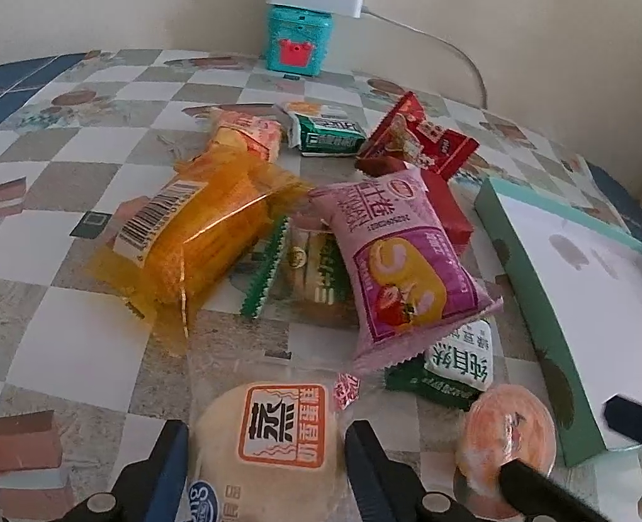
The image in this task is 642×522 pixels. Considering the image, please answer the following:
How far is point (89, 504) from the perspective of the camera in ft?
0.191

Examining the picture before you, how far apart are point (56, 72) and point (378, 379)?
54.8cm

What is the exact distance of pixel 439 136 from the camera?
273 millimetres

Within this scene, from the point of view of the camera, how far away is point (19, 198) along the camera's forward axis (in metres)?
0.216

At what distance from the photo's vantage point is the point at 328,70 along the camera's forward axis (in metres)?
0.509

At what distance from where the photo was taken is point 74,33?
43.9 centimetres

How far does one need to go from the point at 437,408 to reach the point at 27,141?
38.6 cm

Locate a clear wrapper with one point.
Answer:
(266, 465)

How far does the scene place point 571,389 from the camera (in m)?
0.180

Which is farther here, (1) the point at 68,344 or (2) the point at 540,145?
(2) the point at 540,145

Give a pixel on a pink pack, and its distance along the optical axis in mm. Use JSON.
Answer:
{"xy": [405, 257], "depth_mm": 163}

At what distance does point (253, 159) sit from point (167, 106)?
0.657 feet

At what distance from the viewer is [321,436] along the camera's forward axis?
107 millimetres

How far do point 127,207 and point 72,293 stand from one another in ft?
0.246

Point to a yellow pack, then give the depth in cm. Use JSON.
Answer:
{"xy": [197, 232], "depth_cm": 16.6}

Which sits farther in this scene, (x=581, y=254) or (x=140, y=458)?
(x=581, y=254)

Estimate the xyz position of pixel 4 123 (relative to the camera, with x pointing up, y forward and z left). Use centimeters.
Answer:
(16.7, 28.9, 31.9)

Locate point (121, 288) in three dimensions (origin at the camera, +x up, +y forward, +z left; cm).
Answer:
(-1.0, 16.7, 9.5)

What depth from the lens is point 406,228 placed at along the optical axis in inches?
6.69
